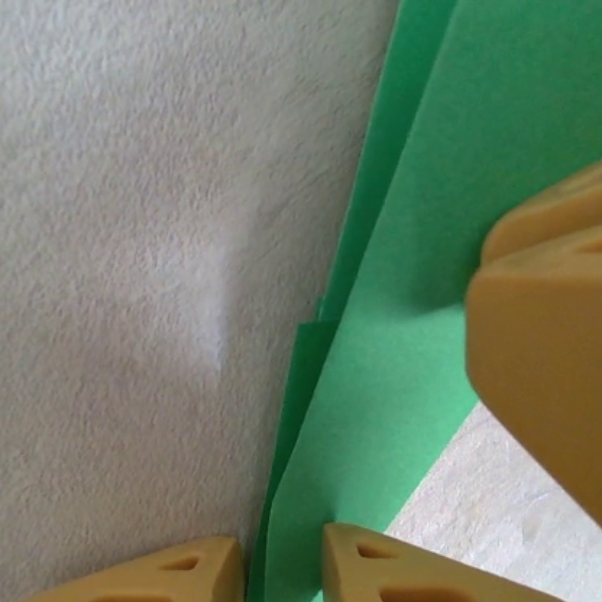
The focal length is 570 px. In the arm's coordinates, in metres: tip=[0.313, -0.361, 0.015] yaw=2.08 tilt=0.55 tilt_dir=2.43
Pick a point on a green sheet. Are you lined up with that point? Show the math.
Green sheet: pixel (540, 86)
Going straight down, the gripper lands at: (271, 549)
Gap right in the picture ≈ 0.025 m
Gap up in the picture ≈ 0.071 m
Picture right, in the arm's axes = (cos(yaw), sin(yaw)) = (cos(2.08), sin(2.08)) = (-0.487, 0.873)
Picture up, in the arm's axes = (-sin(yaw), cos(yaw)) = (-0.873, -0.487)
Move = gap right × picture right + gap up × picture up = 0.025 × (-0.487, 0.873) + 0.071 × (-0.873, -0.487) = (-0.074, -0.013) m
Target = tip + move = (0.313, -0.361) + (-0.074, -0.013) = (0.239, -0.374) m
Length of the move = √((-0.074)² + (-0.013)²) = 0.075 m
Lined up (within 0.02 m)? 0.075 ≥ 0.02, so no
